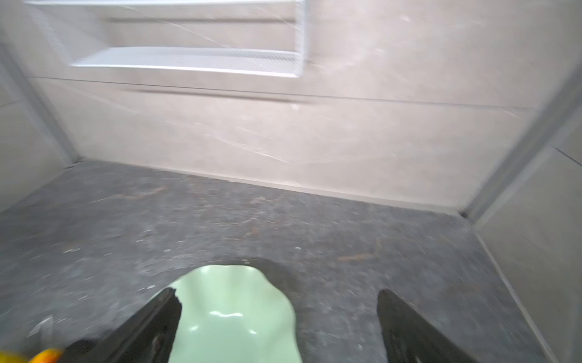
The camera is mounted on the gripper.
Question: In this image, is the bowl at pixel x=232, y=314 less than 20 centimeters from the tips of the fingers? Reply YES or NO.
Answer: NO

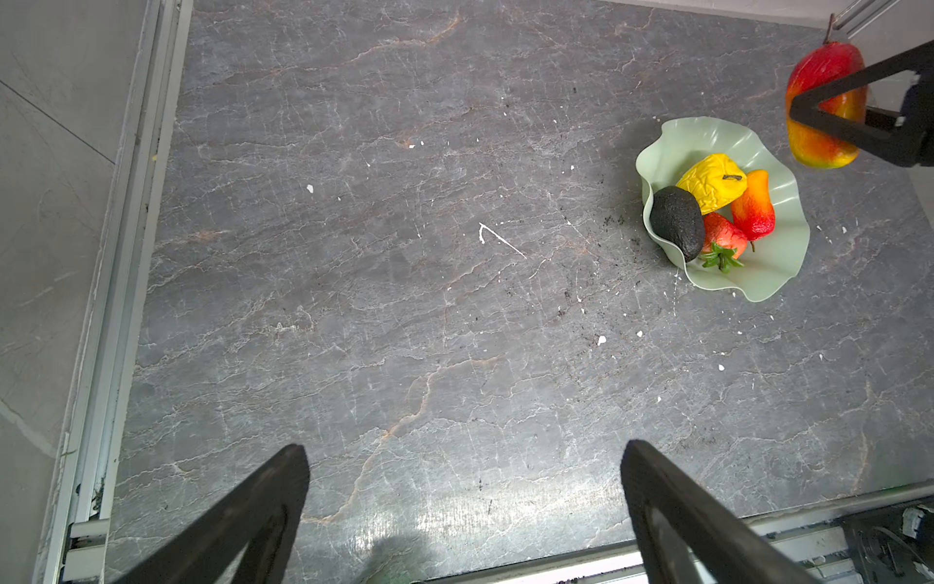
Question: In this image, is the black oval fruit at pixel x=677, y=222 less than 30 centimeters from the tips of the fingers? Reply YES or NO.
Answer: NO

